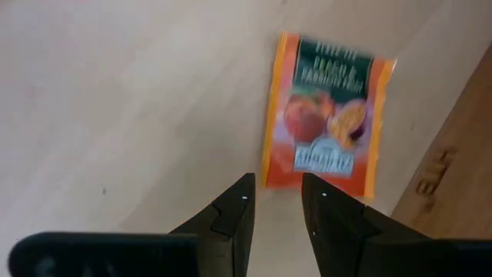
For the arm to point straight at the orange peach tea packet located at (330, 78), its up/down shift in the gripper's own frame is 42 mm up.
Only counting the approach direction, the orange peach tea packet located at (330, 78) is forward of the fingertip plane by 32 mm.
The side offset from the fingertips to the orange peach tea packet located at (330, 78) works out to 31 mm right.
